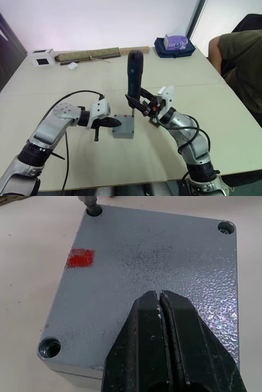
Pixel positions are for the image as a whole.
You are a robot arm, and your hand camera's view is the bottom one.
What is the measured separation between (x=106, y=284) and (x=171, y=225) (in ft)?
0.138

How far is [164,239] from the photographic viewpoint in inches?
4.61

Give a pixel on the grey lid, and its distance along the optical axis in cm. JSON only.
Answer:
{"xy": [147, 265], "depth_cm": 11.1}

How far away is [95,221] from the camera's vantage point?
0.122 metres

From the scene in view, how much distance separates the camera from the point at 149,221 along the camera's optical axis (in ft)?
0.399

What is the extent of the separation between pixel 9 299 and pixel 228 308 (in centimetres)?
12.9

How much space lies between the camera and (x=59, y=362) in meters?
0.093

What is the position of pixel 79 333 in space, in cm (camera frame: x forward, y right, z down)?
(9.7, -1.9, 1.4)

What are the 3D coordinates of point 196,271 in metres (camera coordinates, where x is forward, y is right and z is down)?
(0.110, 0.027, -0.009)

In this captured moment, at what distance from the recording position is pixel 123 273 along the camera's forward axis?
10.9cm

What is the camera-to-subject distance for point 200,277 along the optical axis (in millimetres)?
109

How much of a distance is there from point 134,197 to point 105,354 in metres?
0.152

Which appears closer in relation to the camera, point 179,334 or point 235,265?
point 179,334

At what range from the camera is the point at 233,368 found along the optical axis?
0.063 m

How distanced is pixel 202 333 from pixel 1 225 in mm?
177

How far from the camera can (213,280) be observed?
108 millimetres

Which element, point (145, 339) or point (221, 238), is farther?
point (221, 238)

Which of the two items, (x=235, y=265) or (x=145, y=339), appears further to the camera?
(x=235, y=265)
